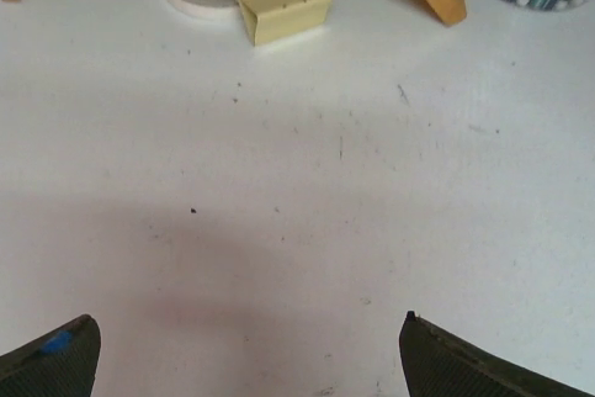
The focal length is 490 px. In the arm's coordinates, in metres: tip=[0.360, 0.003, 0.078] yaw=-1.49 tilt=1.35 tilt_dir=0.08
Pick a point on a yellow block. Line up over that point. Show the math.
Yellow block: at (285, 3)
Spot straight below the gripper: (248, 383)
Gap right in the image ≈ 0.020 m
Gap up in the image ≈ 0.220 m
Image right, in the arm's axes = (cos(yaw), sin(yaw)) = (cos(-1.49), sin(-1.49)) = (0.081, -0.997)
Image up, in the arm's axes = (-sin(yaw), cos(yaw)) = (0.997, 0.081)
Move = gap right * image right + gap up * image up = 0.020 * (0.081, -0.997) + 0.220 * (0.997, 0.081) = (0.221, -0.002) m
New position = tip + move = (0.360, 0.003) + (0.221, -0.002) = (0.581, 0.001) m
Length of the move = sqrt(0.221^2 + (-0.002)^2) = 0.221 m
Lined up already (within 0.02 m)? 0.221 >= 0.02, so no
